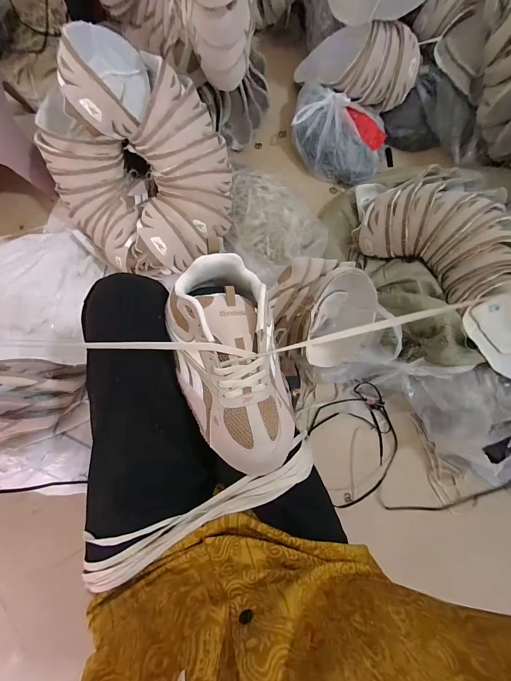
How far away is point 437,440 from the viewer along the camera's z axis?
0.645 metres

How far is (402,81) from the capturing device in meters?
0.715

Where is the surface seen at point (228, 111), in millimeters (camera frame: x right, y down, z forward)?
(-68, -585, 735)

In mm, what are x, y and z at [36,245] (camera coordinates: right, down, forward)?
(-512, -223, 676)

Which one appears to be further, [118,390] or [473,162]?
[473,162]

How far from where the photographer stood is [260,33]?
2.754ft

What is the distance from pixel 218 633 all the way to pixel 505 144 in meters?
1.080

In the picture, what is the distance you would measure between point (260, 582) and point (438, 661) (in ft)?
0.478

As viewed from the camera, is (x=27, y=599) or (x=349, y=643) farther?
(x=27, y=599)

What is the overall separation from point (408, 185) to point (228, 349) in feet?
1.838

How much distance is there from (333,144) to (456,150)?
0.351m

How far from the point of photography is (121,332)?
368 mm

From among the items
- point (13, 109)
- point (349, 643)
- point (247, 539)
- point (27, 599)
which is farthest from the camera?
point (13, 109)

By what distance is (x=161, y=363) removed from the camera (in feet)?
1.164

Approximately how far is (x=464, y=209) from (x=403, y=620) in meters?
0.678

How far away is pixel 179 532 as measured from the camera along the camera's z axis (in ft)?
1.063

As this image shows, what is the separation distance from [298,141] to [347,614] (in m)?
0.939

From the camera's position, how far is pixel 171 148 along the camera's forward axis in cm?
58.5

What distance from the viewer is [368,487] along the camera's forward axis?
70.6 centimetres

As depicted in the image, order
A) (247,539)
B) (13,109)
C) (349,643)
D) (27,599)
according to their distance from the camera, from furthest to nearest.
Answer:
(13,109) > (27,599) > (247,539) > (349,643)

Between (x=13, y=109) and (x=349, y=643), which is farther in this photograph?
(x=13, y=109)

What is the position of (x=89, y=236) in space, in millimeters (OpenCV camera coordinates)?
(-376, -235, 653)

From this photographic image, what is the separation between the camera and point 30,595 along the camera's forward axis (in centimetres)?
63.7
